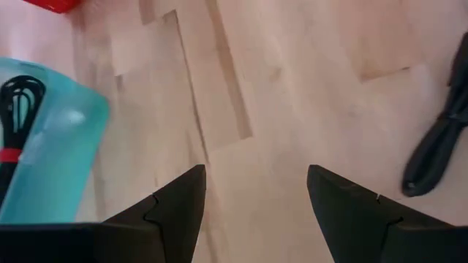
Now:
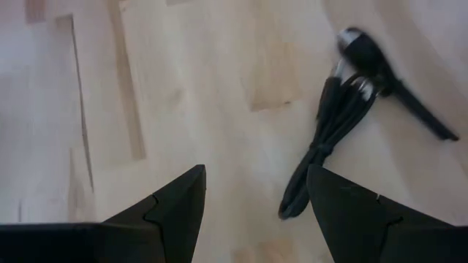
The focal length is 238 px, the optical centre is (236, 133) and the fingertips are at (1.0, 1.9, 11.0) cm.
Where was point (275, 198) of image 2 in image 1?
[394, 175]
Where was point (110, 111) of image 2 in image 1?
[215, 93]
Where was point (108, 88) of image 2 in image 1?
[212, 71]
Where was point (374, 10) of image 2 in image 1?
out of view
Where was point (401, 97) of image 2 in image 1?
out of view
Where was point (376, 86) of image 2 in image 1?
out of view
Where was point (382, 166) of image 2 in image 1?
out of view
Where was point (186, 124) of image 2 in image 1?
[289, 101]
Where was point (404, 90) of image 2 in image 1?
out of view
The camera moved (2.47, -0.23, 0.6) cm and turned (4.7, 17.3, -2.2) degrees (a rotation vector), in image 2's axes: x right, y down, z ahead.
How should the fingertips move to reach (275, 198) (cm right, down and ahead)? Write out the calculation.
Same point in image 1: (394, 175)
Lens distortion: small
Corrected for the turn = (394, 175) rotated by (-4.7, -17.3, 2.2) degrees = (305, 193)
Parallax in x = 305 - 275 = 30 px
Pixels from centre = 305 - 236 = 69 px
Depth = (focal length × move right - pixels from centre × move ahead) / parallax = (238 × 2.47 - 69 × 0.6) / 30 = (587.86 - 41.4) / 30 = 546.46 / 30 = 18.2 cm
Right of the camera = (x - centre x) × depth / focal length = (275 - 236) × 18.2 / 238 = 3.0 cm
Down from the camera = (y - centre y) × depth / focal length = (198 - 133) × 18.2 / 238 = 5.0 cm
From the fingertips = (right, down, depth) - fingertips = (3.0, 5.0, 18.2) - (1.0, 1.9, 11.0) = (2.0, 3.1, 7.2) cm
Between the fingers? no
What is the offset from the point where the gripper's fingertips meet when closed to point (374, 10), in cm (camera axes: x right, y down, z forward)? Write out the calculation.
Same point in image 1: out of view, so can't triangulate
Depth ≈ 21.8 cm
Right of the camera ≈ 12.8 cm
Down from the camera ≈ -11.5 cm
From the fingertips = (right, down, depth) - fingertips = (12.8, -11.5, 21.8) - (1.0, 1.9, 11.0) = (11.8, -13.4, 10.8) cm
Between the fingers? no
